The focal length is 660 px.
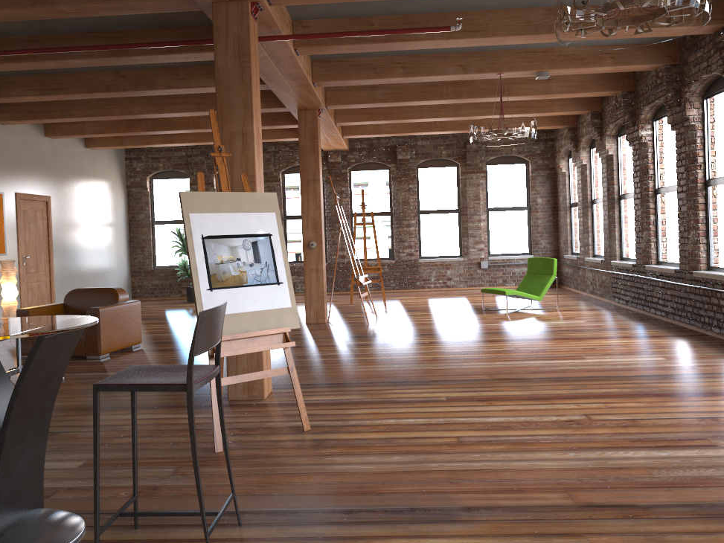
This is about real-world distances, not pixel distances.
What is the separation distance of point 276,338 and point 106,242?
10.3 meters

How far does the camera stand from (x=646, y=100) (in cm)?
872

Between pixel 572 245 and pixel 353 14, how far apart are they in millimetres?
8656

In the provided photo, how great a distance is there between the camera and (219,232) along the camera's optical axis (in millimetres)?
4223

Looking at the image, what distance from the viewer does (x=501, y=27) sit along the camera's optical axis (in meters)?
6.31

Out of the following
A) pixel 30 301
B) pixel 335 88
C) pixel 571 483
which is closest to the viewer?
pixel 571 483

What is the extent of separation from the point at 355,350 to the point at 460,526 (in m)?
4.38

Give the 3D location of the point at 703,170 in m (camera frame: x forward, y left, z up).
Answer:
(7.60, -3.96, 1.17)

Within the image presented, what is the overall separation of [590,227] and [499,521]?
395 inches

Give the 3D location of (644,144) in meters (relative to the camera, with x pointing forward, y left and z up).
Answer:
(9.08, -3.92, 1.76)

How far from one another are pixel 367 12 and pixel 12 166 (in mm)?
6770

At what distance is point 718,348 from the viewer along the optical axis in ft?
21.4

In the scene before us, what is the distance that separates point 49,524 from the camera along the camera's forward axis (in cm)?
282

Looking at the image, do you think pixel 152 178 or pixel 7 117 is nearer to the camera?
pixel 7 117

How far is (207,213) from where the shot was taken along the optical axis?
13.8ft

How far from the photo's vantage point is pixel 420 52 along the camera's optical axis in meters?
7.73

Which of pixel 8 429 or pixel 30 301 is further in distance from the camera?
pixel 30 301

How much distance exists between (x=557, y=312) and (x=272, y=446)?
6.71 m

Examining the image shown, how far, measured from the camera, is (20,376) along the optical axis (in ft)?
8.60

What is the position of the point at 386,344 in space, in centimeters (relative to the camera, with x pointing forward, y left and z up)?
(749, -28, -83)

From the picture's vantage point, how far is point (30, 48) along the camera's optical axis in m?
5.92

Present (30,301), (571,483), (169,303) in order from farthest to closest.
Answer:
(169,303) → (30,301) → (571,483)

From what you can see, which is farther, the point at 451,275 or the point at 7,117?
the point at 451,275
